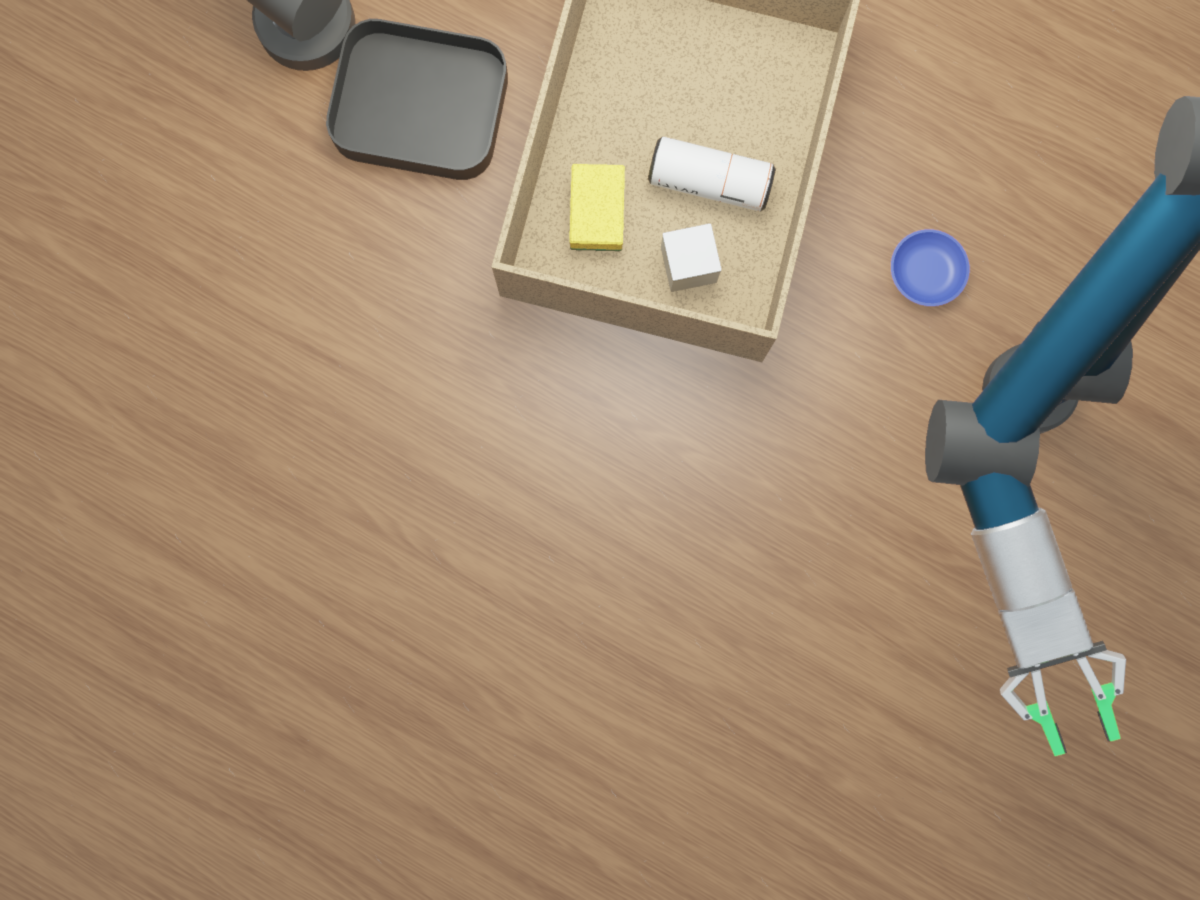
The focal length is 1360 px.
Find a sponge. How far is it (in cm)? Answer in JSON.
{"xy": [597, 207], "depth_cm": 148.9}
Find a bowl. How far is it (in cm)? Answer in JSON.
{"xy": [930, 267], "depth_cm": 151.1}
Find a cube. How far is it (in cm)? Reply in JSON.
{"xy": [690, 258], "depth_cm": 145.9}
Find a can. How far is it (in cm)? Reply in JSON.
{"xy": [711, 174], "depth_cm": 147.3}
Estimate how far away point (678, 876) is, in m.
1.425
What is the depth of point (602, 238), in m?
1.484
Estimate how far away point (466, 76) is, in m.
1.541
